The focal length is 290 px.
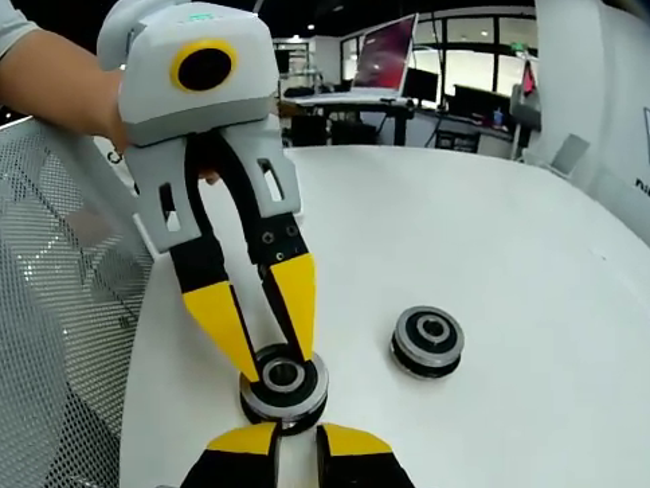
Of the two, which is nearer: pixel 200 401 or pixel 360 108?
pixel 200 401

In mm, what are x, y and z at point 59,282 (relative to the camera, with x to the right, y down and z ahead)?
(-184, 19, 134)

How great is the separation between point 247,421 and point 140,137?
14.0cm

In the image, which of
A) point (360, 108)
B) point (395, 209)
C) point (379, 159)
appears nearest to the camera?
point (395, 209)

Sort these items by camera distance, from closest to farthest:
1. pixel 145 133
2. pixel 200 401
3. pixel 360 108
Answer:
pixel 145 133 < pixel 200 401 < pixel 360 108

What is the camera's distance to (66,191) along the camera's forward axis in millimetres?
166

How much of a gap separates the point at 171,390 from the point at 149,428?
0.026 meters

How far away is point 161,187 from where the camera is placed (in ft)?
0.363

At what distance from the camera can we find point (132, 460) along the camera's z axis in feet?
0.271

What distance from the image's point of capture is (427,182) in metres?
0.431

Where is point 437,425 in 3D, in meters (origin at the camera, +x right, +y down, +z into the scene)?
(0.059, 0.088, 0.114)

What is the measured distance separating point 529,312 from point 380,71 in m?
0.704

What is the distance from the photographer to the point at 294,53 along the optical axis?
4.358 m

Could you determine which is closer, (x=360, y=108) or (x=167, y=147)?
(x=167, y=147)

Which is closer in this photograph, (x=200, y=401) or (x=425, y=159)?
(x=200, y=401)

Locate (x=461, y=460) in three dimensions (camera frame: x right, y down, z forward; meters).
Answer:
(0.070, 0.100, 0.096)

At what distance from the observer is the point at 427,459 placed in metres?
0.099

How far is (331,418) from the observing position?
0.387 ft

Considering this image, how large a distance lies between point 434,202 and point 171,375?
348 millimetres

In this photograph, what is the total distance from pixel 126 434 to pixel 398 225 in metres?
0.288

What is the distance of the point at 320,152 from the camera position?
557 millimetres

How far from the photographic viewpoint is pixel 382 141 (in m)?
2.094

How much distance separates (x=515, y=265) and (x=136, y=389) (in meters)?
0.331
